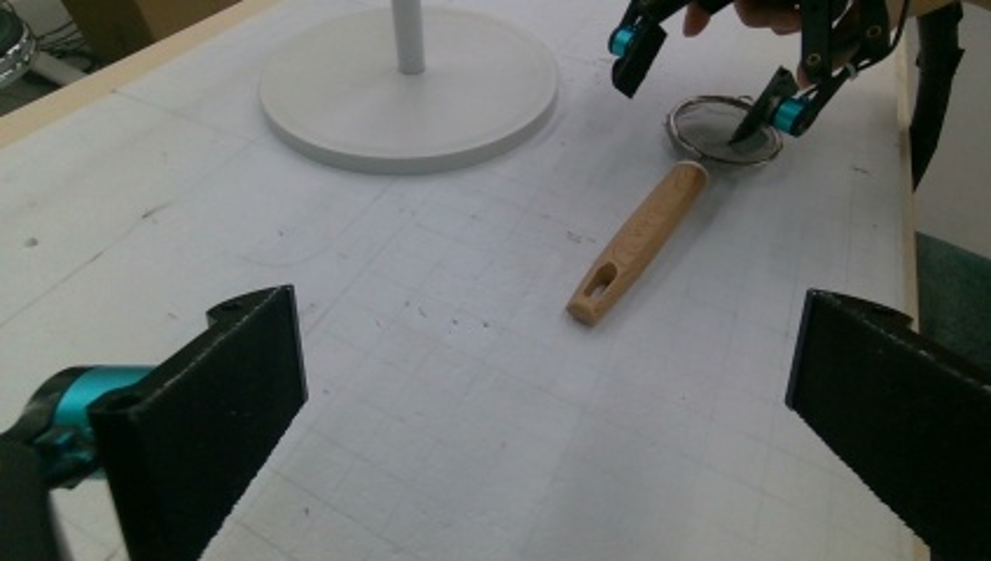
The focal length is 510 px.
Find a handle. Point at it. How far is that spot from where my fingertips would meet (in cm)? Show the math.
Where the fingertips would meet: pixel (539, 314), depth ≈ 11.4 cm
Handle: pixel (636, 239), depth ≈ 25.2 cm
Ahead = object depth - fingertip depth = 25.2 - 11.4 = 13.8 cm
Right of the fingertips ≈ 6.1 cm
Down from the fingertips ≈ -2.8 cm
Total distance = √(ahead² + right² + down²) = √(13.8² + 6.1² + (-2.8)²) = 15.3 cm
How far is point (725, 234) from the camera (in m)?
0.281
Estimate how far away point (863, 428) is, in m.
0.062
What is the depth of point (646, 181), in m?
0.310
